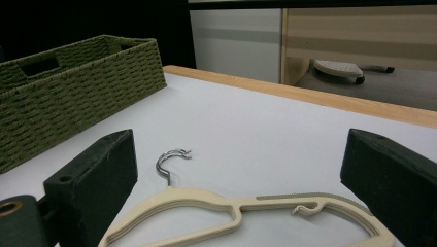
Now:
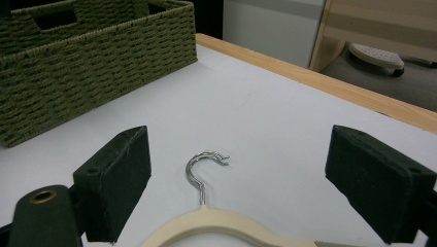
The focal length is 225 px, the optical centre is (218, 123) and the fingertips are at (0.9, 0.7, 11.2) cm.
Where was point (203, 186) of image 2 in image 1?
[169, 175]
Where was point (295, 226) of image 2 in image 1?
[243, 191]
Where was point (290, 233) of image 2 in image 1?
[238, 196]
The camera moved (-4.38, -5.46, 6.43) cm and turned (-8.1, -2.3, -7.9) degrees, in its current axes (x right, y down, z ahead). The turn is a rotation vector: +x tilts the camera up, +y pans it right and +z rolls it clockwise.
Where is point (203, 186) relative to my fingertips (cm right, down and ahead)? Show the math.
Same point in image 1: (169, 175)
Lens distortion: small
Without the rotation = (169, 175) rotated by (8.1, 2.3, 7.9) degrees = (175, 136)
Disparity in y = 136 - 186 = -50 px
Pixels from centre = 136 - 123 = 13 px
Depth = (focal length * move down - pixels from centre * move ahead) / disparity = (225 * (-5.46) - 13 * 6.43) / (-50) = (-1228.5 - 83.59) / (-50) = -1312.09 / (-50) = 26.2 cm
Right of the camera = (x - centre x) * depth / focal length = (203 - 218) * 26.2 / 225 = -1.7 cm
Down from the camera = (y - centre y) * depth / focal length = (186 - 123) * 26.2 / 225 = 7.3 cm
Offset = (right, down, depth) - fingertips = (-1.7, 7.3, 26.2) - (0.9, 0.7, 11.2) = (-2.6, 6.6, 15.0) cm
Is that point where the fingertips would close? no
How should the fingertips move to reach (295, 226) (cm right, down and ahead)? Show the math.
Same point in image 1: (243, 191)
Lens distortion: small
Without the rotation = (243, 191) rotated by (8.1, 2.3, 7.9) degrees = (244, 161)
Disparity in y = 161 - 226 = -65 px
Pixels from centre = 161 - 123 = 38 px
Depth = (focal length * move down - pixels from centre * move ahead) / disparity = (225 * (-5.46) - 38 * 6.43) / (-65) = (-1228.5 - 244.34) / (-65) = -1472.84 / (-65) = 22.7 cm
Right of the camera ≈ 7.8 cm
Down from the camera ≈ 10.5 cm
Offset = (right, down, depth) - fingertips = (7.8, 10.5, 22.7) - (0.9, 0.7, 11.2) = (6.9, 9.8, 11.5) cm
Is that point where the fingertips would close? no
